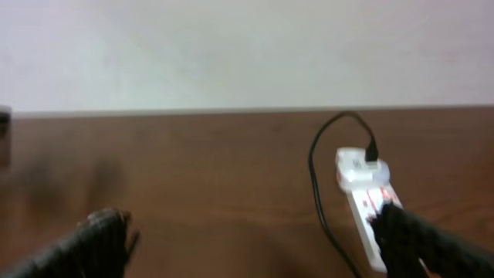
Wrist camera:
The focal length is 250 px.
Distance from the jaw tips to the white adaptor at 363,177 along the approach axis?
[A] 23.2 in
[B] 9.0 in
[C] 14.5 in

B

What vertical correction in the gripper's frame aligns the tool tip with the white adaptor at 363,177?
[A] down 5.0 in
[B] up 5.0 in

A

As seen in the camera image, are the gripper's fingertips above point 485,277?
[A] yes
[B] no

A

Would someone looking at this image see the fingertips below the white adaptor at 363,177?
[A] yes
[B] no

A

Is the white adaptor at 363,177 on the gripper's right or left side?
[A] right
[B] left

A

